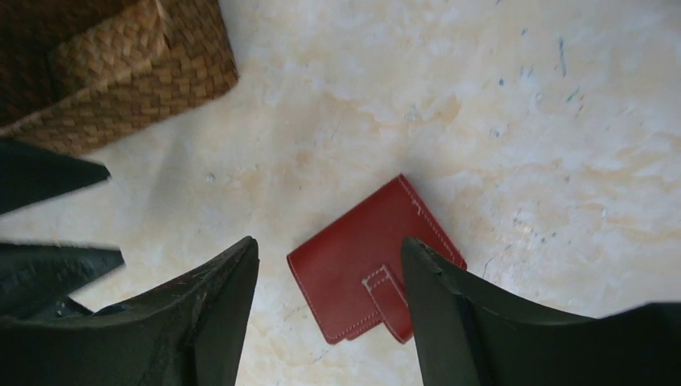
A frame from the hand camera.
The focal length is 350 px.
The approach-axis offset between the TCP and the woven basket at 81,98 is 114 mm.
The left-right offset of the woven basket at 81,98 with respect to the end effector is 166 mm to the left.
